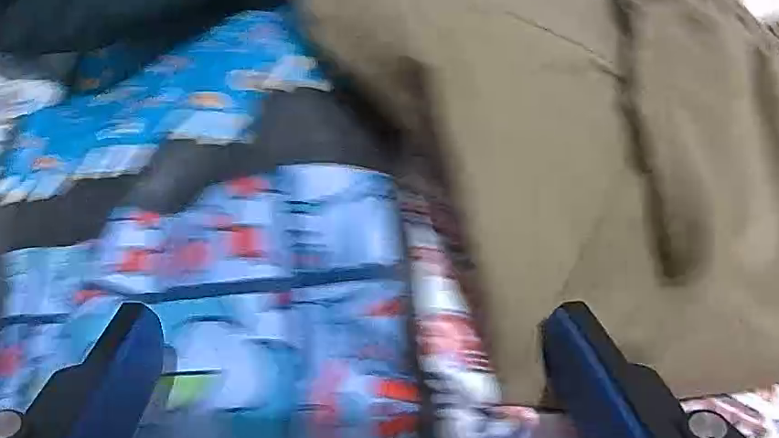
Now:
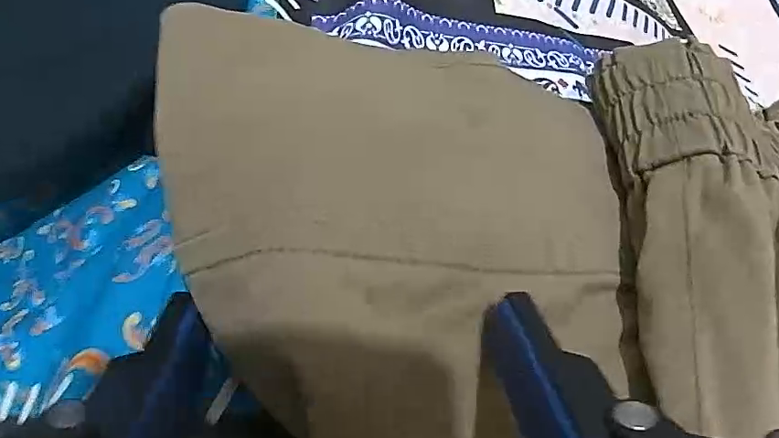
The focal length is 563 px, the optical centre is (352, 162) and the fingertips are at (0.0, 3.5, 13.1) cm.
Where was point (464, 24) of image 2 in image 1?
out of view
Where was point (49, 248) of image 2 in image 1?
[155, 78]
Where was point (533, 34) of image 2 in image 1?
out of view
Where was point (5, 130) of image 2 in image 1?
out of view
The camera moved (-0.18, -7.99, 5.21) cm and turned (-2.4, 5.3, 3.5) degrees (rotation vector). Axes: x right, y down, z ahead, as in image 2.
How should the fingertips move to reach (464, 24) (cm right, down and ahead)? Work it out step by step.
Same point in image 1: out of view, so can't triangulate
Depth by eye ≈ 20.9 cm
Right of the camera ≈ 4.3 cm
Down from the camera ≈ -5.3 cm
Offset = (right, down, depth) - fingertips = (4.3, -5.3, 20.9) - (0.0, 3.5, 13.1) = (4.3, -8.8, 7.8) cm
Between the fingers? no
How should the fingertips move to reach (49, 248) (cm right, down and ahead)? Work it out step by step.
Same point in image 1: (155, 78)
Lens distortion: too large to triangulate
Depth by eye ≈ 20.0 cm
Right of the camera ≈ -12.1 cm
Down from the camera ≈ 3.5 cm
Offset = (right, down, depth) - fingertips = (-12.1, 3.5, 20.0) - (0.0, 3.5, 13.1) = (-12.1, 0.0, 6.9) cm
Between the fingers? no
